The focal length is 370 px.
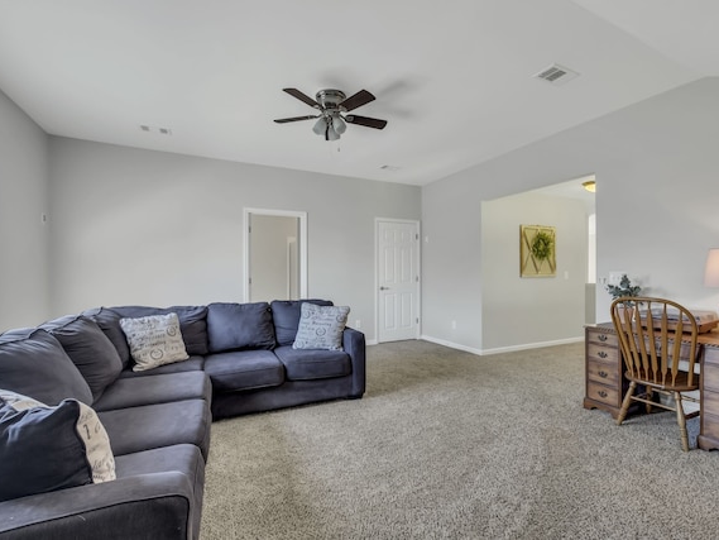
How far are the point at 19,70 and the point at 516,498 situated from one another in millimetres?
4317

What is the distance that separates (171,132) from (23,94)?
1126mm

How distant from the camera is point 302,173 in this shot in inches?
211

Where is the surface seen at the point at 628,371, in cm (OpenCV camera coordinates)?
(192, 72, 255)

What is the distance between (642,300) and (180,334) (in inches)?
136

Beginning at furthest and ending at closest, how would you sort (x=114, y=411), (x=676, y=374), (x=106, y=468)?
1. (x=676, y=374)
2. (x=114, y=411)
3. (x=106, y=468)

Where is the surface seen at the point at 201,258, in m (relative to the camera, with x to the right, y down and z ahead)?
(-1.99, -0.14, 4.79)

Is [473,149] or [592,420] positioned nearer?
[592,420]

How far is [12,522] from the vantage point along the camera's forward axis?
0.87 meters

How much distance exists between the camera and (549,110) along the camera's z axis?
3284 mm

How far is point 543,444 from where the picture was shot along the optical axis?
239cm

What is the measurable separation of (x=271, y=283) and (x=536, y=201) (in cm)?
494

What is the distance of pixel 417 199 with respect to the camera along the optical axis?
6198 mm

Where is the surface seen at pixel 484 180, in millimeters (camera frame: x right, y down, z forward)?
(1673, -1194, 4859)

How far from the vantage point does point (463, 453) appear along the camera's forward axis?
2311mm

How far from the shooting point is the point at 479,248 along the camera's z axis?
4.98 metres

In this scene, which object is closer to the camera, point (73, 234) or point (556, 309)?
point (73, 234)

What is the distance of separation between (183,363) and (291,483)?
146 centimetres

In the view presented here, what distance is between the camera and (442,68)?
2653 millimetres

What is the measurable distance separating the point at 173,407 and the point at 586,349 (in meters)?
3.06

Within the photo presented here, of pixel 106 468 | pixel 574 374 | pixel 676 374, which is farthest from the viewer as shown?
pixel 574 374

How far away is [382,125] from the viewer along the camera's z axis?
3.09 meters

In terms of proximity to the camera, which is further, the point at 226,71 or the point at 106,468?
the point at 226,71
